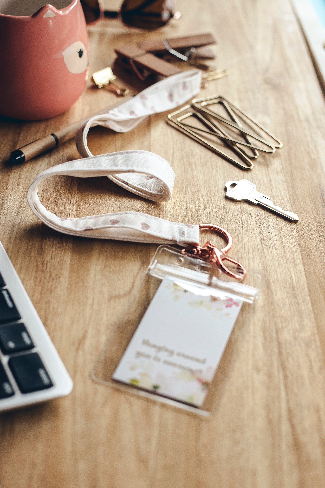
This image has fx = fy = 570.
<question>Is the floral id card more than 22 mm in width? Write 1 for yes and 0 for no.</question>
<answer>1</answer>
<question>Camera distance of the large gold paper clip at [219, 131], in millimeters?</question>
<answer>Around 476 mm</answer>
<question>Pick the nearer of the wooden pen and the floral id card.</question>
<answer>The floral id card</answer>
